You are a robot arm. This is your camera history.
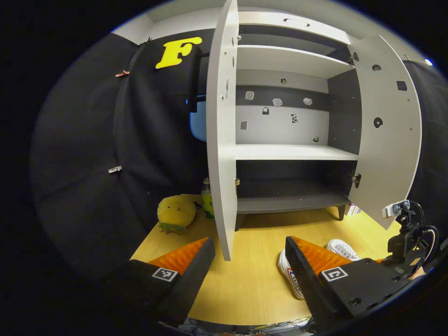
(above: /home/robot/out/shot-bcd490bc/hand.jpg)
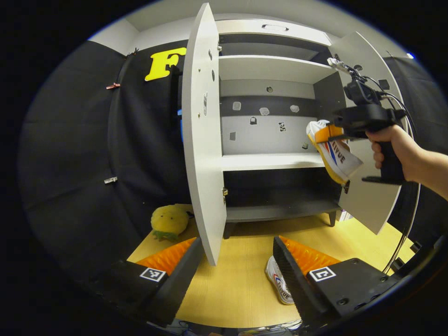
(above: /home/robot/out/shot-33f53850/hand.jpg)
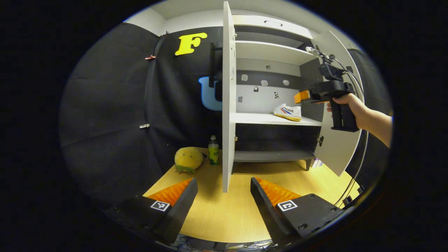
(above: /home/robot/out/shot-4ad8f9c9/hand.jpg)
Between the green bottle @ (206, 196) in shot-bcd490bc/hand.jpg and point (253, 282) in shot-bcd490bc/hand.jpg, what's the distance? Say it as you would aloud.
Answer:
Forty-one centimetres.
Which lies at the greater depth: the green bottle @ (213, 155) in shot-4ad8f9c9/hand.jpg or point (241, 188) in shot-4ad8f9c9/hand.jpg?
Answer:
The green bottle @ (213, 155) in shot-4ad8f9c9/hand.jpg.
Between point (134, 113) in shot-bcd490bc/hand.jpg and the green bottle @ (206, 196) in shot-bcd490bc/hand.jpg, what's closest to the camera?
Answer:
The green bottle @ (206, 196) in shot-bcd490bc/hand.jpg.
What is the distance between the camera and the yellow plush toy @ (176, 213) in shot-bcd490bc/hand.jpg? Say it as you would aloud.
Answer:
Fifty-four centimetres.
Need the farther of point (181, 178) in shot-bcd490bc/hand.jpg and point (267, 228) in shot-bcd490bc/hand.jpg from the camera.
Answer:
Point (181, 178) in shot-bcd490bc/hand.jpg.
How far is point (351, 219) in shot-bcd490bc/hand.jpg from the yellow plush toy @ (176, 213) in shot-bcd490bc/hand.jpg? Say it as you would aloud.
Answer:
Seventy-six centimetres.
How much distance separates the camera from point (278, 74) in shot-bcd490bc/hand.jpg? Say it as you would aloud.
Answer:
Fifty-seven centimetres.
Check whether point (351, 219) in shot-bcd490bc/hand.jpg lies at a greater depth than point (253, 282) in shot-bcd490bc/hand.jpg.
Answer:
Yes.
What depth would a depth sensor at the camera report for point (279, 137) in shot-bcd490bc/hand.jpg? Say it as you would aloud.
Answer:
Sixty-seven centimetres.
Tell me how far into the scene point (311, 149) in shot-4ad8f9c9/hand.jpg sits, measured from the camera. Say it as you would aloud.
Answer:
Fifty centimetres.
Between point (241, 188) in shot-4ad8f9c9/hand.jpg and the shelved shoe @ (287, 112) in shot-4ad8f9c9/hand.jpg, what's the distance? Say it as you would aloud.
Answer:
Forty-eight centimetres.
